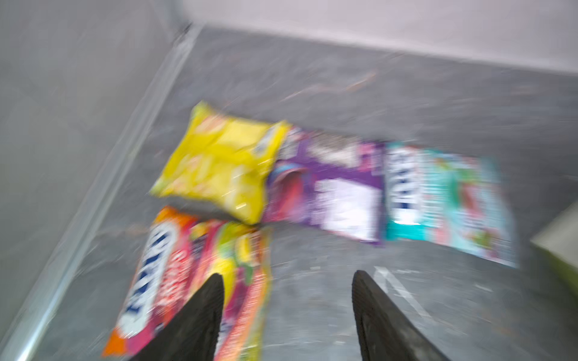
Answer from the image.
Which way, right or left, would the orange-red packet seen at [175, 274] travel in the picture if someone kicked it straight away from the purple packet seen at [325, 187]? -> Left.
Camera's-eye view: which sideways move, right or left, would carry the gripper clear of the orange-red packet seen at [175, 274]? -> Right.
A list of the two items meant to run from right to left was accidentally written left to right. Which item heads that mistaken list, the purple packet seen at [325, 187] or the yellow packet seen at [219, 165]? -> The yellow packet.
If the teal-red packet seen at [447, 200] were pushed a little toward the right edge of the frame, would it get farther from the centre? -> Yes.
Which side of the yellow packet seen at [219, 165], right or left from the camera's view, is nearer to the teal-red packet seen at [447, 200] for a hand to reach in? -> Right.
